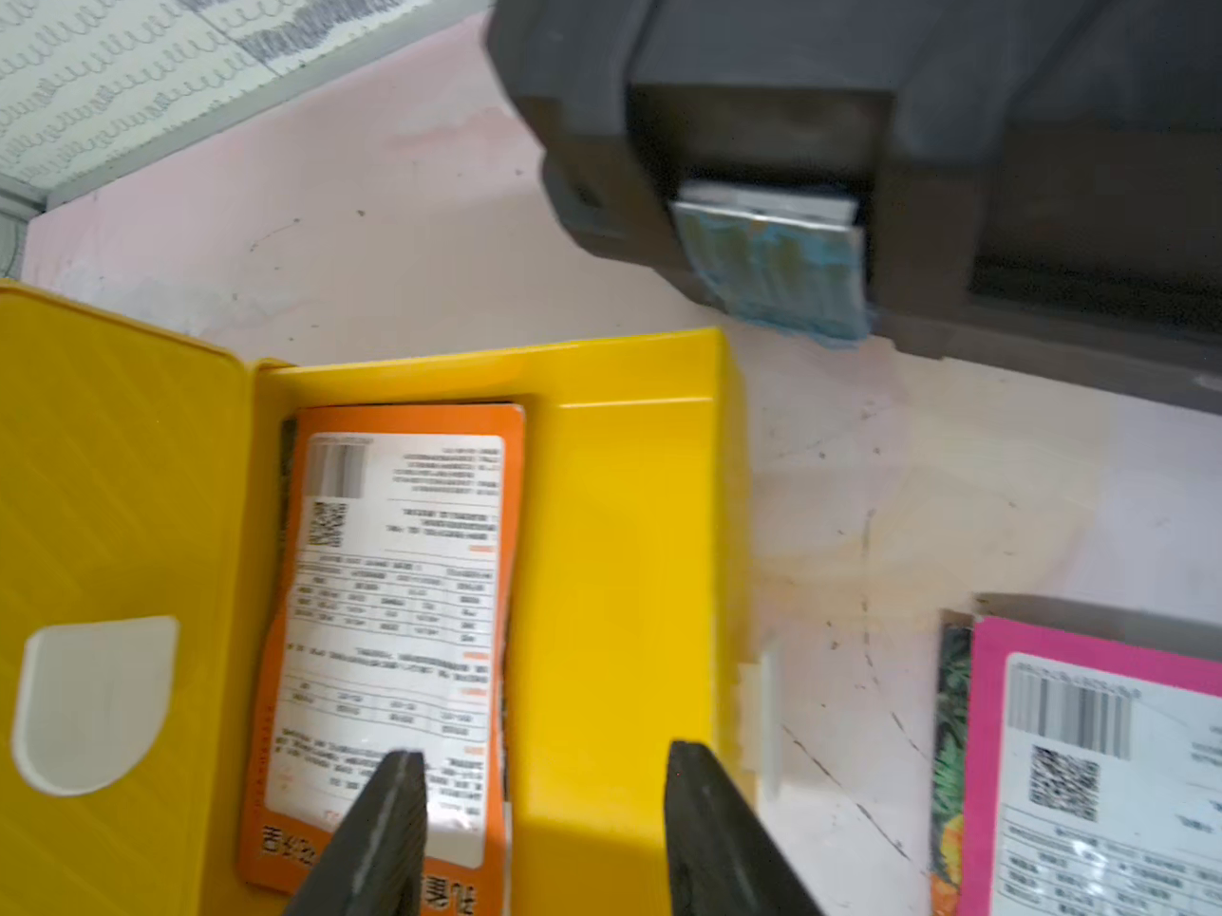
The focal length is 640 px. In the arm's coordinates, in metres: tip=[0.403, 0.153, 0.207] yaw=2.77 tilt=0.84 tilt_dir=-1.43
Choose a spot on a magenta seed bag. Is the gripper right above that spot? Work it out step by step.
Magenta seed bag: at (1215, 808)
Spot straight below the gripper: (766, 663)
Gap right in the image: about 0.125 m
Gap up in the image: about -0.030 m
Image right, in the arm's axes = (cos(yaw), sin(yaw)) = (cos(2.77), sin(2.77)) = (-0.932, 0.363)
Image up, in the arm's axes = (-sin(yaw), cos(yaw)) = (-0.363, -0.932)
Move = gap right * image right + gap up * image up = 0.125 * (-0.932, 0.363) + (-0.030) * (-0.363, -0.932) = (-0.106, 0.073) m
Goal = tip + move = (0.403, 0.153) + (-0.106, 0.073) = (0.297, 0.226) m
Length of the move = sqrt((-0.106)^2 + 0.073^2) = 0.129 m
Lined up (within 0.02 m)? 0.129 >= 0.02, so no
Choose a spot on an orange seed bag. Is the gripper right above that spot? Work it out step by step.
Orange seed bag: at (397, 611)
Spot straight below the gripper: (766, 663)
Gap right in the image: about -0.118 m
Gap up in the image: about 0.019 m
Image right, in the arm's axes = (cos(yaw), sin(yaw)) = (cos(2.77), sin(2.77)) = (-0.932, 0.363)
Image up, in the arm's axes = (-sin(yaw), cos(yaw)) = (-0.363, -0.932)
Move = gap right * image right + gap up * image up = -0.118 * (-0.932, 0.363) + 0.019 * (-0.363, -0.932) = (0.103, -0.061) m
Goal = tip + move = (0.403, 0.153) + (0.103, -0.061) = (0.506, 0.092) m
Length of the move = sqrt(0.103^2 + (-0.061)^2) = 0.120 m
Lined up (within 0.02 m)? 0.120 >= 0.02, so no
